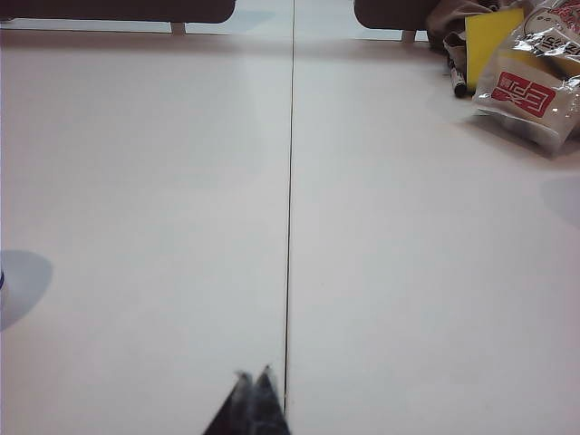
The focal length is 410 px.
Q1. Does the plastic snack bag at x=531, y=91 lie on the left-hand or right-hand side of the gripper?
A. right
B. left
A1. A

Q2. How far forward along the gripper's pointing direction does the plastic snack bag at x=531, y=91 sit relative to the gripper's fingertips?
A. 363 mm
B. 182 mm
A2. A

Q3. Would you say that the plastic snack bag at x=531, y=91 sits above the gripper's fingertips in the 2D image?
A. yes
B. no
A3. A

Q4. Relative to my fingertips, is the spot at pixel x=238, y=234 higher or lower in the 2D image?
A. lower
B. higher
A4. B

